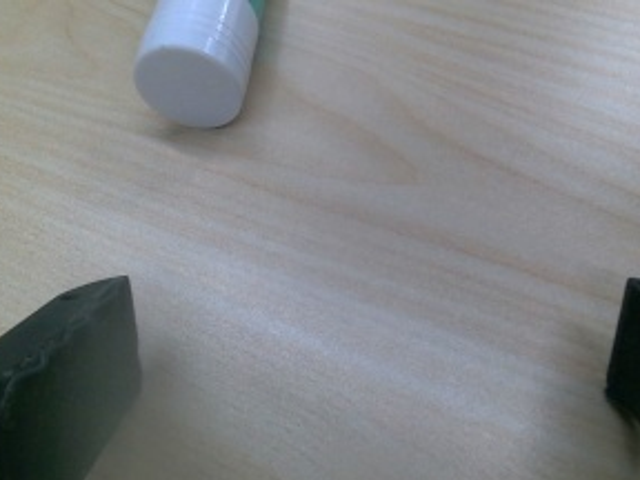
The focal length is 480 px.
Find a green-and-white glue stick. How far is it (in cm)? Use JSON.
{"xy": [201, 34], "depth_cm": 10.7}
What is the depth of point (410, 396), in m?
0.10
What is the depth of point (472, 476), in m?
0.09
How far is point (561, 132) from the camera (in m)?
0.13
